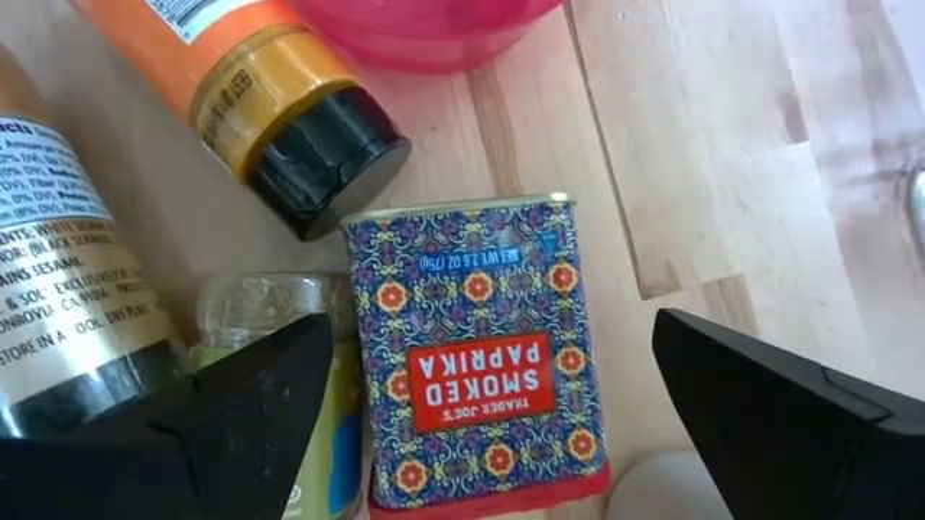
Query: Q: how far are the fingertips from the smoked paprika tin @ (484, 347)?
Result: 0.012 metres.
